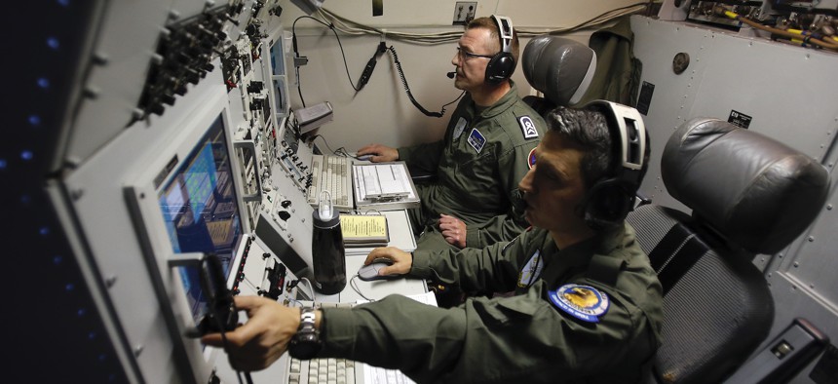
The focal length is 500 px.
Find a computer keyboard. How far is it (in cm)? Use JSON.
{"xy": [331, 180], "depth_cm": 183.2}
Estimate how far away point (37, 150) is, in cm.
53.4
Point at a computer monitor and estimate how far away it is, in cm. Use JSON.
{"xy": [202, 211], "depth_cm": 83.2}
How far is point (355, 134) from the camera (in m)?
2.403
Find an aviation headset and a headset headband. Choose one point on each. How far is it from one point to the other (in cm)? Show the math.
Aviation headset: pixel (621, 166), depth ≈ 94.3 cm
Headset headband: pixel (627, 134), depth ≈ 95.1 cm
Gap across the image ≈ 6.3 cm
Depth gap = 95.1 − 94.3 = 0.8 cm
Total distance = √(gap across the image² + depth gap²) = √(6.3² + 0.8²) = 6.4 cm
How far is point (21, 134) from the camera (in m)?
0.529
